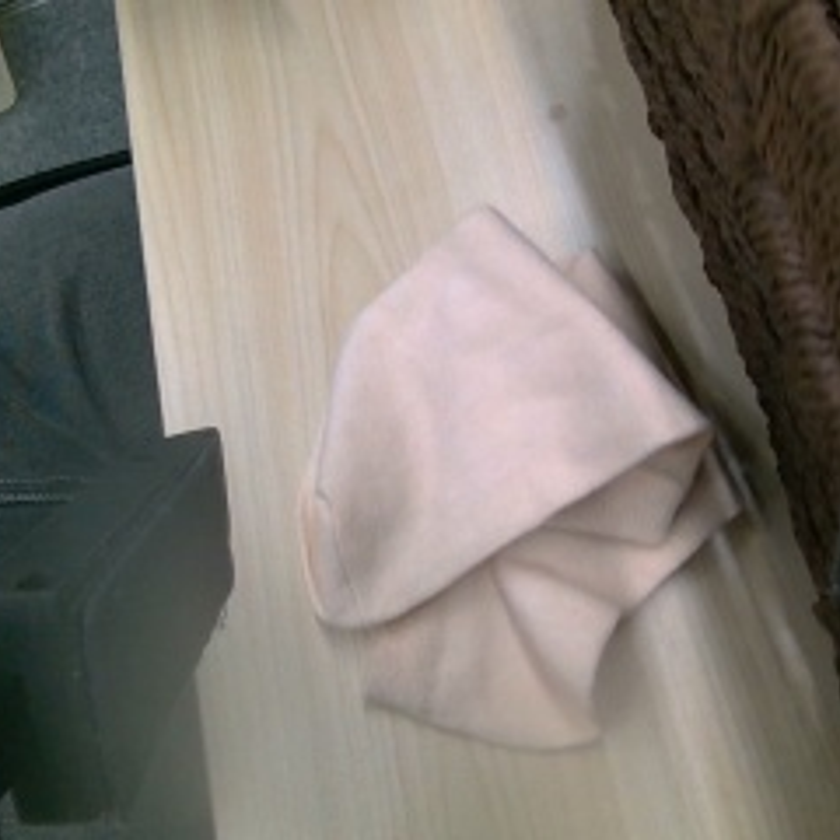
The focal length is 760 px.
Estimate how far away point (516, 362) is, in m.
0.194
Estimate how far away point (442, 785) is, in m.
0.200
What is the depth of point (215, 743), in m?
0.212
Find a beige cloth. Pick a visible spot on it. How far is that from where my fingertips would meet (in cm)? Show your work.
Where the fingertips would meet: at (524, 463), depth ≈ 11.2 cm
Beige cloth: at (512, 495), depth ≈ 18.9 cm
Forward = object depth - fingertip depth = 18.9 - 11.2 = 7.7 cm
Right of the fingertips ≈ 0.3 cm
Down from the fingertips ≈ 1.2 cm
Total distance = √(forward² + right² + down²) = √(7.7² + 0.3² + 1.2²) = 7.8 cm
